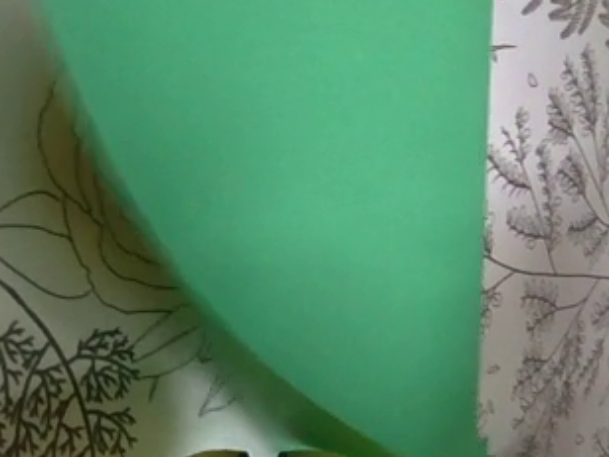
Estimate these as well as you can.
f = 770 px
### Are the camera and the spot at (228, 181) separated by more than 0.19m?
A. Yes B. No
B. No

### how far is the spot at (190, 165) from the spot at (157, 252) in real life
In m, please.
0.012m

### Of the spot at (548, 242) and the spot at (133, 72), which has the smaller depth?
A. the spot at (133, 72) B. the spot at (548, 242)
A. the spot at (133, 72)

### Where along the depth axis is the spot at (190, 165), counting from the camera?
A. 0.053m B. 0.088m
B. 0.088m

### From where this photo was taken, how far away is the spot at (60, 2)?
A. 0.055m B. 0.111m C. 0.078m D. 0.038m
C. 0.078m

